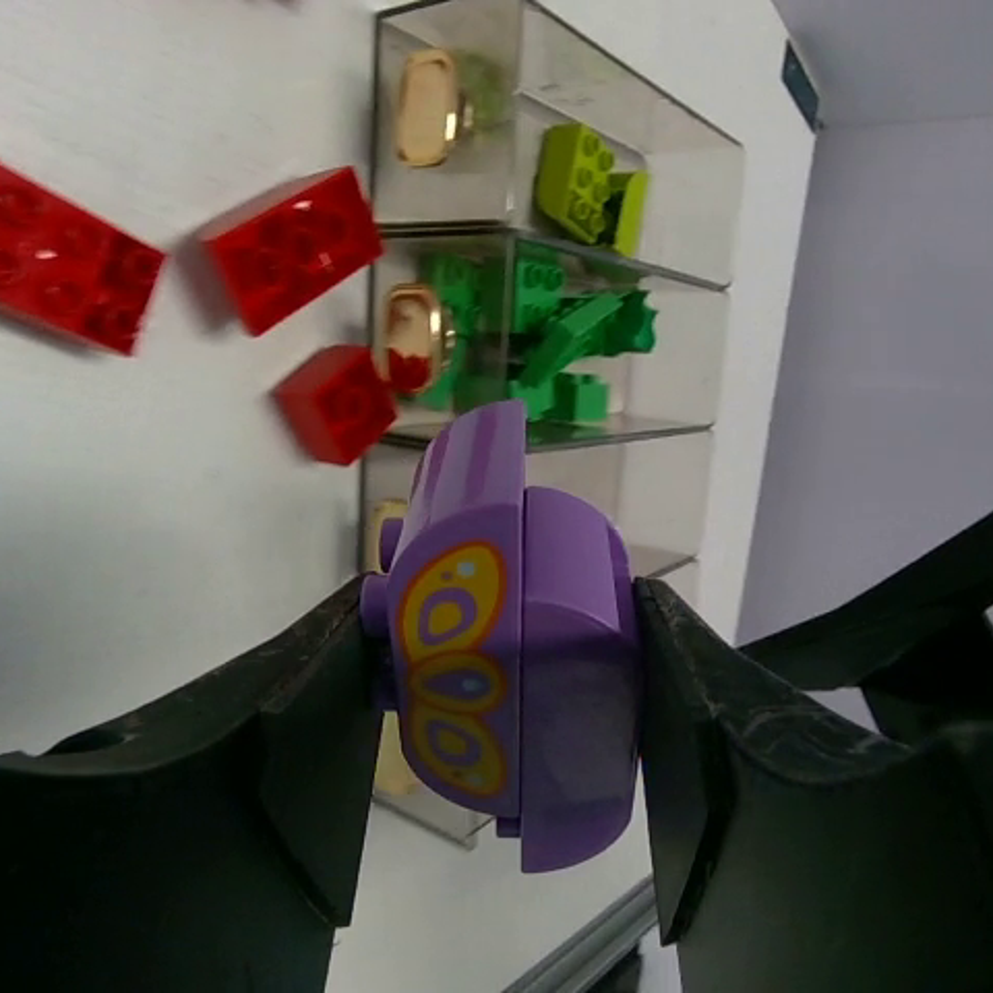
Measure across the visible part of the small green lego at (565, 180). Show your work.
Physical size ≈ 3.5 cm
Endpoints: (539, 177), (609, 187)
Size in the image = sqrt((609 - 539)^2 + (187 - 177)^2) = 71 px
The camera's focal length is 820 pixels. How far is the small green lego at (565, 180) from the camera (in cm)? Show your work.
Distance from the camera = focal length * physical size / size in the image = 820 * 3.5 / 71 = 40.4 cm
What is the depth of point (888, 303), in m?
0.763
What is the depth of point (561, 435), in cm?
36.5
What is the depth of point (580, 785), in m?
0.132
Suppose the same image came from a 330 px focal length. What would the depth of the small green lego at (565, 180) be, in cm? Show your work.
Distance from the camera = focal length * physical size / size in the image = 330 * 3.5 / 71 = 16.3 cm
